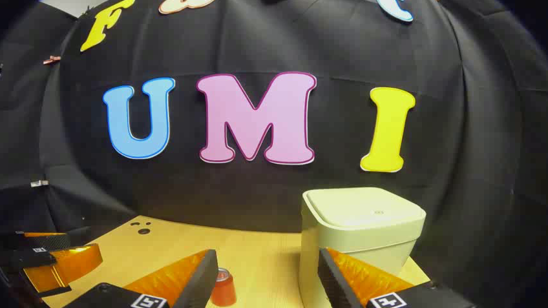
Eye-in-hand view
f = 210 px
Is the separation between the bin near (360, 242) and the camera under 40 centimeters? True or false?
true
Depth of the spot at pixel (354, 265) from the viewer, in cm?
10.8 centimeters
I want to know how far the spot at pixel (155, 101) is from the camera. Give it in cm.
57.2 centimeters
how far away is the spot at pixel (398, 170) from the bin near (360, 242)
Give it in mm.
467 millimeters
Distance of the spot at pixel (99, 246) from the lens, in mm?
468 millimeters
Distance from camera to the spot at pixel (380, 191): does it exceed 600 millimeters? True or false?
false
